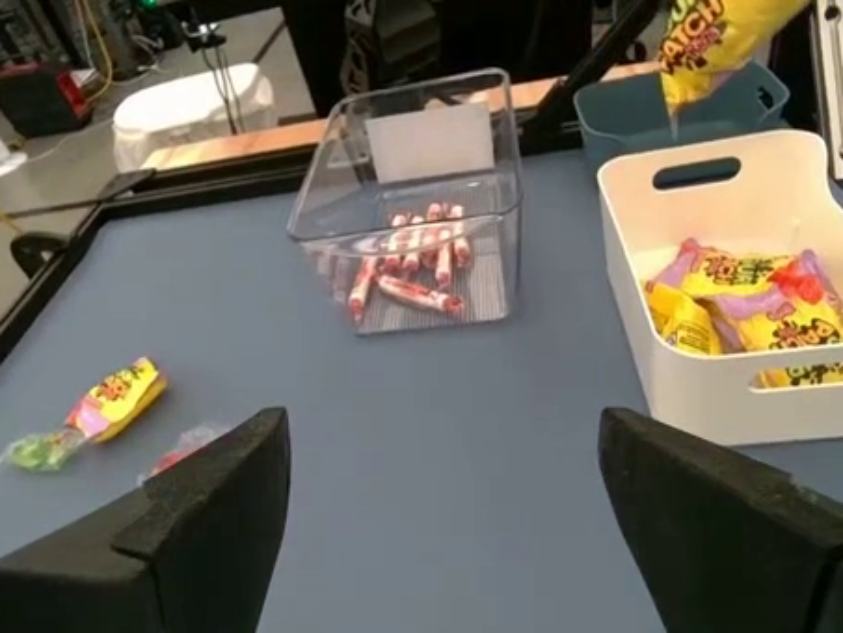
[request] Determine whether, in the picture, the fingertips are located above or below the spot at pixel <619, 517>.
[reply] above
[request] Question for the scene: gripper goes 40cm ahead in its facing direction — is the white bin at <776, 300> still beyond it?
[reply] no
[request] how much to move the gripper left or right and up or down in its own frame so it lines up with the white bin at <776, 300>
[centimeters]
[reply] 21.1 right, 4.0 down
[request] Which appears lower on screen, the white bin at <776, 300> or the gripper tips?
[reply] the gripper tips
